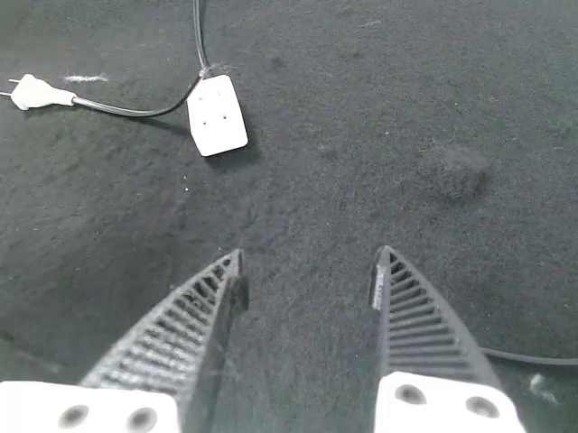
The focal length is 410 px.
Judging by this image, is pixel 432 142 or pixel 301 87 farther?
pixel 301 87

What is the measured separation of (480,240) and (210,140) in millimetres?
152

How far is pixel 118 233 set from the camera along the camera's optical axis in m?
0.226

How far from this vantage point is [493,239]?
7.75 inches

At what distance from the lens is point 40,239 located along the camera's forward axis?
0.231 m

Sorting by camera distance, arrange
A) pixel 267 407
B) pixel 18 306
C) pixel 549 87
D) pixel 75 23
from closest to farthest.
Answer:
pixel 267 407, pixel 18 306, pixel 549 87, pixel 75 23

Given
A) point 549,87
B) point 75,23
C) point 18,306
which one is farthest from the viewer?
point 75,23

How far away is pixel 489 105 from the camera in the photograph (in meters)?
0.237

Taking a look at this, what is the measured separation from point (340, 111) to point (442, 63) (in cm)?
7.3

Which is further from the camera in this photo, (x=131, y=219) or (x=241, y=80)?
(x=241, y=80)

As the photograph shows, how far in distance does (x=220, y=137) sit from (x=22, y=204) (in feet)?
0.414

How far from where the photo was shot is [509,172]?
213 mm

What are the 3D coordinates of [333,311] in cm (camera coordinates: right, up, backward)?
(2.3, -4.7, -19.0)

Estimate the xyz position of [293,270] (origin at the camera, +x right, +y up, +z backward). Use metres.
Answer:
(0.005, -0.029, -0.203)

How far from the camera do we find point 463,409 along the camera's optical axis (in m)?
0.073

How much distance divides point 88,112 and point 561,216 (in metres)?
0.287

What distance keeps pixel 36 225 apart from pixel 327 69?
0.660ft

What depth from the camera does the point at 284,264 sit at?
0.671 ft

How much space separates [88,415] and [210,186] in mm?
169

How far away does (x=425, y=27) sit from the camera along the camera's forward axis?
278 mm

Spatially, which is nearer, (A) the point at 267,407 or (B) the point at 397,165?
(A) the point at 267,407

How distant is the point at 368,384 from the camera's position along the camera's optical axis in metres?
0.172

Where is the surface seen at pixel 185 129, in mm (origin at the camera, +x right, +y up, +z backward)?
(-62, 52, -259)
